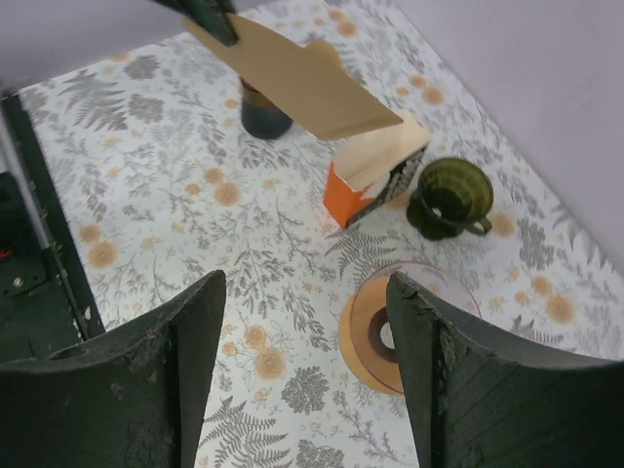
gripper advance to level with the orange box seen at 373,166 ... 28.9 centimeters.
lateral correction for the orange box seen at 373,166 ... Right.
